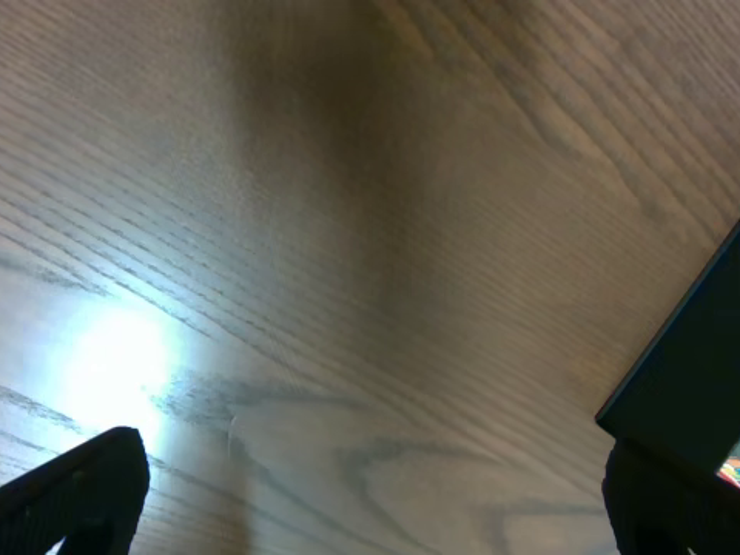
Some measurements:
The distance from the camera to the spot at (470,302) is 29.1 cm.
Seen from the camera, the spot at (153,466) lies at a depth of 26.4 cm.
From the look of it, the spot at (116,190) is 23.2 cm from the camera.
From the viewpoint of this photo, the spot at (350,253) is 26.6 cm away.
Between the spot at (96,426) and the spot at (228,119), the distance is 16.8 cm.
Between the spot at (116,190) and the spot at (470,302), the distance is 19.4 cm.
The spot at (228,119) appears at a camera distance of 23.7 cm.
